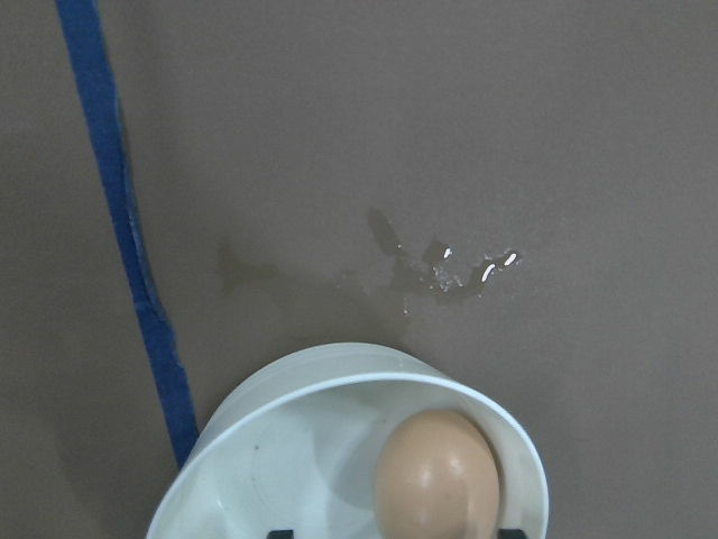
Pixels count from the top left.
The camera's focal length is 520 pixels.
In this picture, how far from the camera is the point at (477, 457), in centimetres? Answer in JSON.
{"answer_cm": 16.7}
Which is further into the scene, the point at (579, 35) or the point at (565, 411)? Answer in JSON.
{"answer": "point at (565, 411)"}
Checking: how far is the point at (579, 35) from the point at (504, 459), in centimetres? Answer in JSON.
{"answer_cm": 14.0}
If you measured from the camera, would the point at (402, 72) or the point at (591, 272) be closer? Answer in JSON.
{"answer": "point at (402, 72)"}
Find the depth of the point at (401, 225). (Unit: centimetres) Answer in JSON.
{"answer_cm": 17.4}
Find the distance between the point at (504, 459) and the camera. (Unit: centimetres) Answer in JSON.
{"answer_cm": 17.3}
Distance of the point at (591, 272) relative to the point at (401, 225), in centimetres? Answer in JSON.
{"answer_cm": 7.8}
